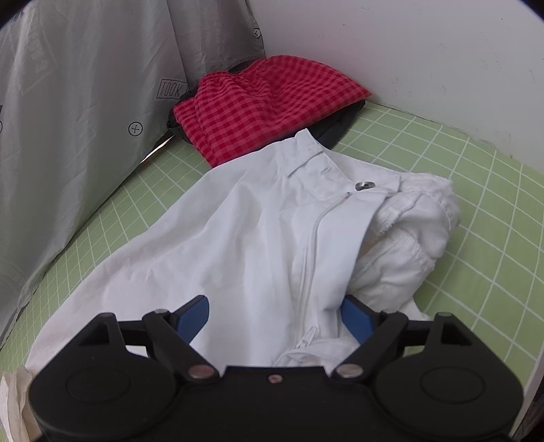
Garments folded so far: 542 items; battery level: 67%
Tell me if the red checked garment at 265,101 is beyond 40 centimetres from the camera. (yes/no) No
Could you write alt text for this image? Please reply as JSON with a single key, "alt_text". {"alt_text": "A black gripper in front of a crumpled pale cloth on a green surface with a grid pattern, with a red and black checked fabric behind it."}
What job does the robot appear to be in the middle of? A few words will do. Handling or folding laundry
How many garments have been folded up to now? So far, 542 items have been folded.
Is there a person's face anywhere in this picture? No, there is no face in view.
